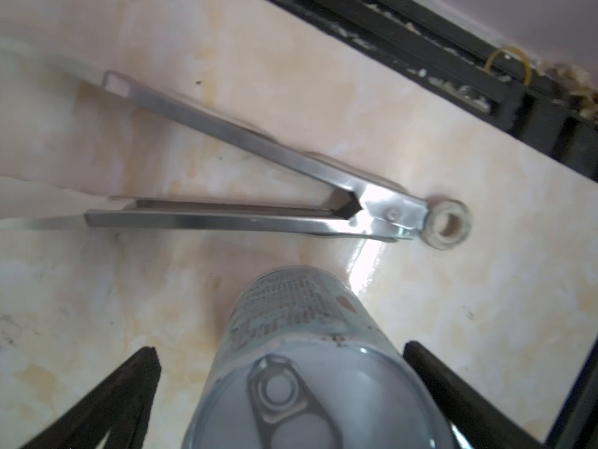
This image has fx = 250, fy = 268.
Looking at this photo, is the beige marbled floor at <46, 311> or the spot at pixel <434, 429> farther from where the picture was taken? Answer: The beige marbled floor at <46, 311> is further away.
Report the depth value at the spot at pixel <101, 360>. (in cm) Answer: Looks like 12.1cm.
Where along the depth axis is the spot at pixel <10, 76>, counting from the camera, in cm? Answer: The spot at pixel <10, 76> sits about 10.1cm away.
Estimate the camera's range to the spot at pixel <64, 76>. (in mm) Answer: About 104mm.
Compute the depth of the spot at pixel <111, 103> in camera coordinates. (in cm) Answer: Estimated at 10.8cm.
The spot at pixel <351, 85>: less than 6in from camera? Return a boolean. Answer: true
